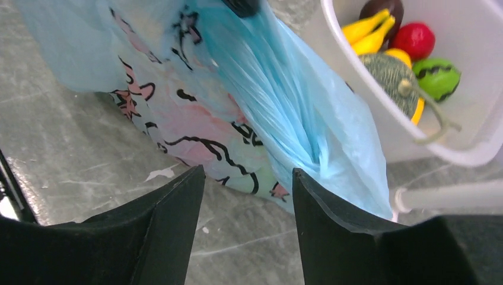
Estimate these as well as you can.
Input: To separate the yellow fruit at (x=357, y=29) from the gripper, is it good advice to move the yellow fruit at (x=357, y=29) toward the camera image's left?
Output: No.
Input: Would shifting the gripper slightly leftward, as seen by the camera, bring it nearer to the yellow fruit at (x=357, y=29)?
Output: No.
